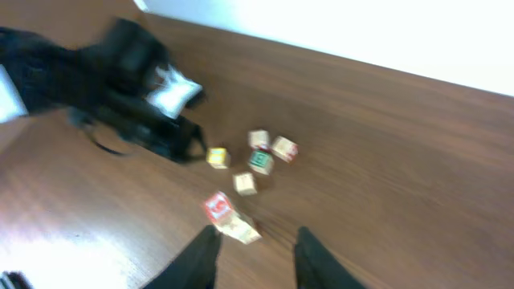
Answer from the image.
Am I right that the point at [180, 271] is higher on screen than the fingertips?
No.
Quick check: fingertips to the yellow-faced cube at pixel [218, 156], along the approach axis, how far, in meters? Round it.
0.37 m.
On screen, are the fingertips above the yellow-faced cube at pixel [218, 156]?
No.
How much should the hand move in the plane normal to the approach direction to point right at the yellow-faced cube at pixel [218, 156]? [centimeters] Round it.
7 cm to the left, 16 cm down.
